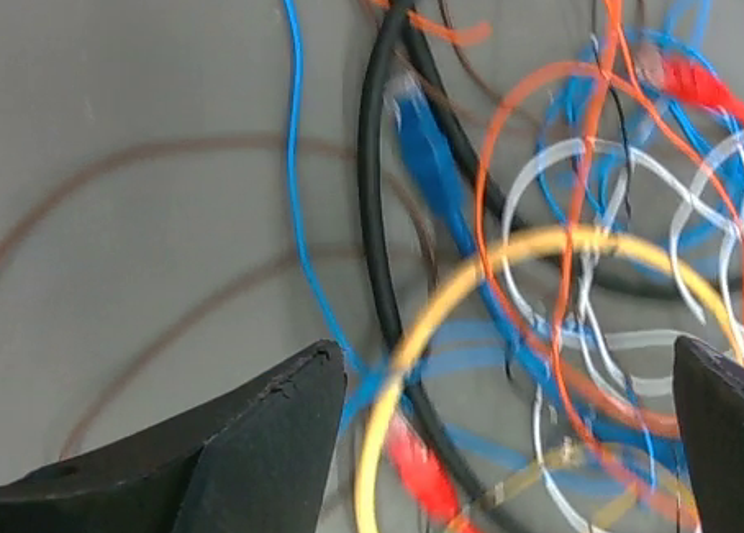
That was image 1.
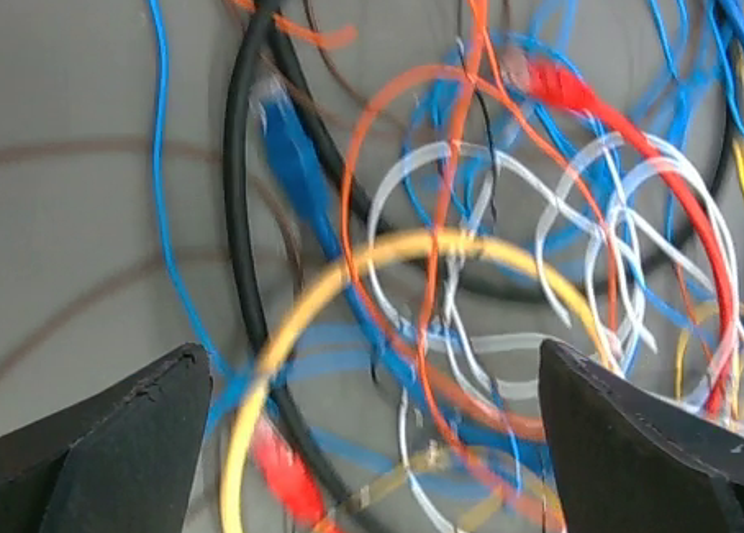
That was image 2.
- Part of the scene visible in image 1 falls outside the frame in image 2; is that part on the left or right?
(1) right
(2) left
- (2) left
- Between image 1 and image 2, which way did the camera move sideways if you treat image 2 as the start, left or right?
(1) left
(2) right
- (1) left
